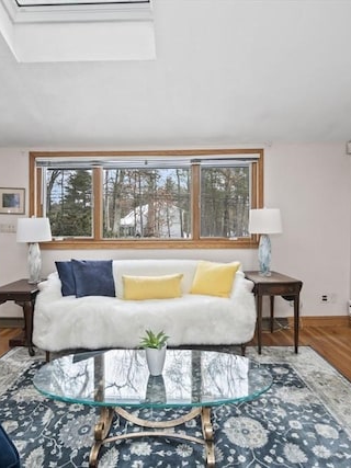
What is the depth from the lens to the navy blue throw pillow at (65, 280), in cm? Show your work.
Edge pixels: (62, 261), (70, 295)
Actual size parallel to the image plane ~ 36.6 cm
Size in the image = sqrt((70 - 62)**2 + (295 - 261)**2) = 35 px
Focal length ~ 330 px
Depth = focal length * actual size / size in the image = 330 * 36.6 / 35 = 345.1 cm
